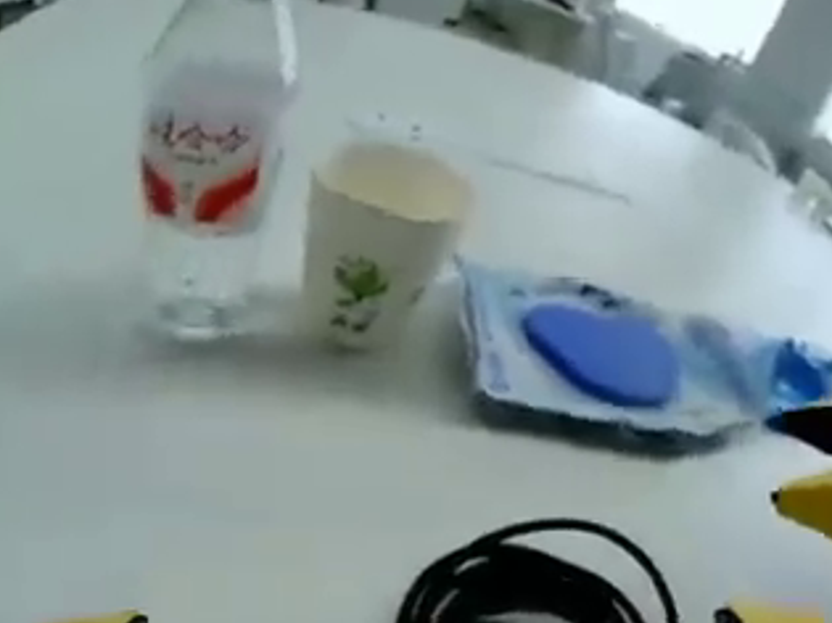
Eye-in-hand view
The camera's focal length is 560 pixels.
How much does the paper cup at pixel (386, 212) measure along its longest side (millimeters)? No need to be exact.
My estimate is 97 mm.
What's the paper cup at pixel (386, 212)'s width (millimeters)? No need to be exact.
58 mm
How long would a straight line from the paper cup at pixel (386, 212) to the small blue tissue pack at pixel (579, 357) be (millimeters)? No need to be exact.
Around 148 mm, point to point.
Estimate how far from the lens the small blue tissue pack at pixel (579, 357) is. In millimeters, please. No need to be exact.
Close to 297 mm.
